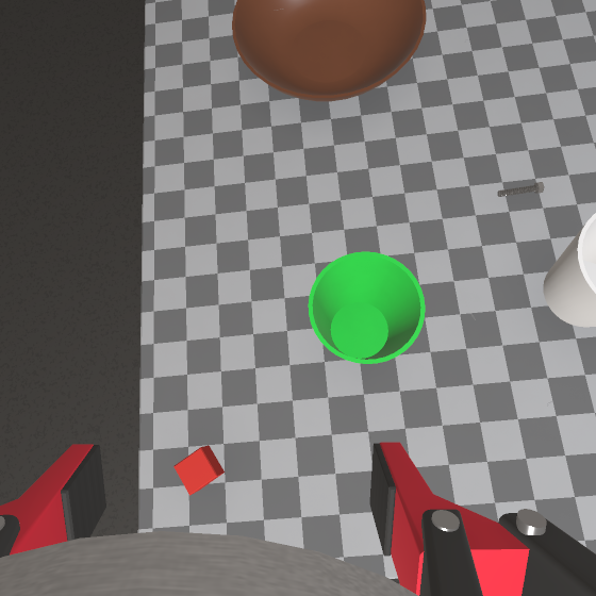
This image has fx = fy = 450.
Let me know the depth of the surface at [584, 96]. Use inches.
Answer:
17.2 in
Which has the lower depth value, the bowl at [327, 44] or the bolt at [534, 188]?
Answer:
the bolt
dist the bowl at [327, 44] to the cup at [366, 308] (inches)?
Answer:
11.4 in
The surface at [312, 84] or the cup at [366, 308], farther from camera?
Answer:
the surface at [312, 84]
Depth check: is the surface at [179, 216] in front of the cube at [198, 469] from the camera's point of view? Reply YES or NO.
Answer:
NO
In this picture, how far from the camera is the surface at [575, 526] (inches)?
Answer:
13.4 in
